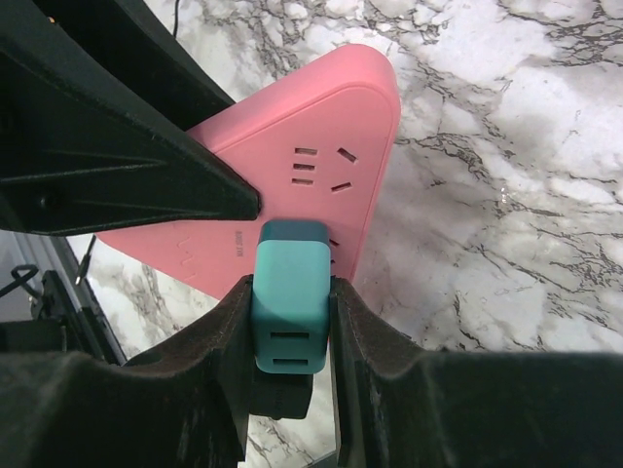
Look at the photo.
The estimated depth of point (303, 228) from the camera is 14 cm.
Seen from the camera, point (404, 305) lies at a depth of 21 cm.
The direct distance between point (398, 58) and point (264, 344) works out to 18 cm.
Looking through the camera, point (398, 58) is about 22 cm away.
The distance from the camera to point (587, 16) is 17 cm.
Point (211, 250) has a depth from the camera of 16 cm.
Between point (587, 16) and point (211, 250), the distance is 20 cm.
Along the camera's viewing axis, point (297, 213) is 15 cm out.
